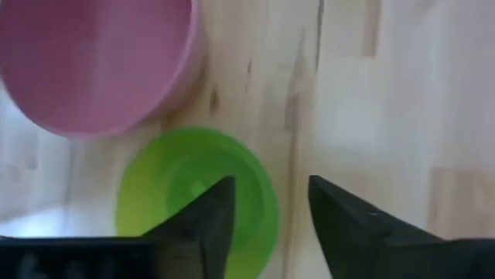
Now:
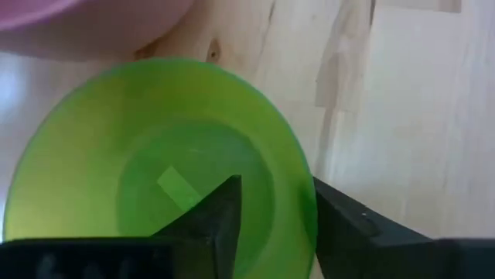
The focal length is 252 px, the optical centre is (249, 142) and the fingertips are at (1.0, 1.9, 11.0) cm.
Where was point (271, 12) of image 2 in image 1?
[248, 69]
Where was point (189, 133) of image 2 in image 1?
[206, 161]
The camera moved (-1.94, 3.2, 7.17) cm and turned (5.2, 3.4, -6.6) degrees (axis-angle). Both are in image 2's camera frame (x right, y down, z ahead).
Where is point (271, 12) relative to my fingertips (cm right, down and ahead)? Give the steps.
In image 1: (248, 69)
Lens distortion: small
Corrected for the turn = (248, 69) rotated by (-5.2, -3.4, 6.6) degrees = (240, 93)
Disparity in y = 93 - 12 = 81 px
Pixels from centre = 93 - 142 = -49 px
Depth = (focal length · move down - pixels from centre · move ahead) / disparity = (252 · 3.2 - (-49) · 7.17) / 81 = (806.4 - (-351.33)) / 81 = 1157.73 / 81 = 14.3 cm
Right of the camera = (x - centre x) · depth / focal length = (271 - 249) · 14.3 / 252 = 1.2 cm
Down from the camera = (y - centre y) · depth / focal length = (12 - 142) · 14.3 / 252 = -7.4 cm
Offset = (right, down, depth) - fingertips = (1.2, -7.4, 14.3) - (1.0, 1.9, 11.0) = (0.2, -9.3, 3.3) cm
Would the fingertips close on that exact spot? no
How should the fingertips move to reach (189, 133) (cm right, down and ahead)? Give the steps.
In image 1: (206, 161)
Lens distortion: small
Corrected for the turn = (206, 161) rotated by (-5.2, -3.4, 6.6) degrees = (187, 178)
Disparity in y = 178 - 133 = 45 px
Pixels from centre = 178 - 142 = 36 px
Depth = (focal length · move down - pixels from centre · move ahead) / disparity = (252 · 3.2 - 36 · 7.17) / 45 = (806.4 - 258.12) / 45 = 548.28 / 45 = 12.2 cm
Right of the camera = (x - centre x) · depth / focal length = (189 - 249) · 12.2 / 252 = -2.9 cm
Down from the camera = (y - centre y) · depth / focal length = (133 - 142) · 12.2 / 252 = -0.4 cm
Offset = (right, down, depth) - fingertips = (-2.9, -0.4, 12.2) - (1.0, 1.9, 11.0) = (-3.9, -2.3, 1.2) cm
Would the fingertips close on that exact spot? no
